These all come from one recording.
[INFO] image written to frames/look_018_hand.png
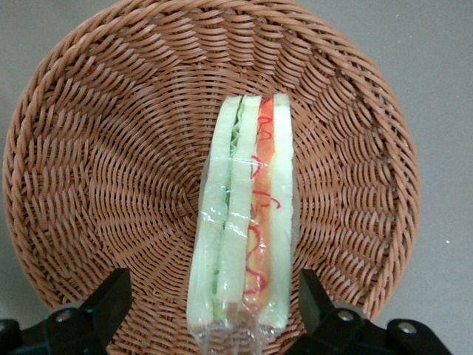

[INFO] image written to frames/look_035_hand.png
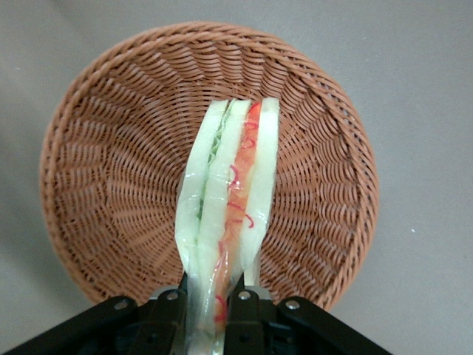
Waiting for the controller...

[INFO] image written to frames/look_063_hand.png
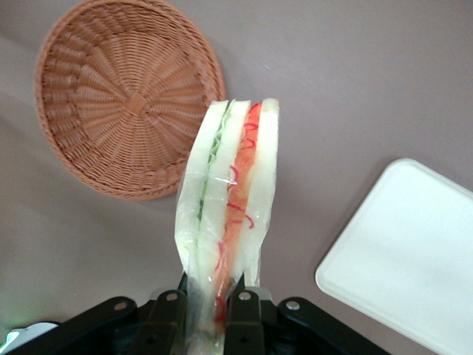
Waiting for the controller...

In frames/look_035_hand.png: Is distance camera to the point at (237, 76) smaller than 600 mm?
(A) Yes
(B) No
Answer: (A)
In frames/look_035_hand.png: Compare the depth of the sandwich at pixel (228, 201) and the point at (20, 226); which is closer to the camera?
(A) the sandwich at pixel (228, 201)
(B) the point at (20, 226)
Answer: (A)
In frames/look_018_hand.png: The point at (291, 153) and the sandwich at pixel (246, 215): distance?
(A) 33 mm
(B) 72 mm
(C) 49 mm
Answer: (C)
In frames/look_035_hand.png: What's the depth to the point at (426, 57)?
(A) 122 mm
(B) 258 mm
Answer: (B)
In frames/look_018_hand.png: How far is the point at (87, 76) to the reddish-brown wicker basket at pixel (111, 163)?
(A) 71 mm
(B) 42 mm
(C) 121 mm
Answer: (A)
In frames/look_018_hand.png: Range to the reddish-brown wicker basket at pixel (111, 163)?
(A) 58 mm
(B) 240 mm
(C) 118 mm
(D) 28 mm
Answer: (B)
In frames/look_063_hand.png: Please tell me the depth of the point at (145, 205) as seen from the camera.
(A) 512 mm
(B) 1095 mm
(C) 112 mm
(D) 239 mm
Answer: (A)
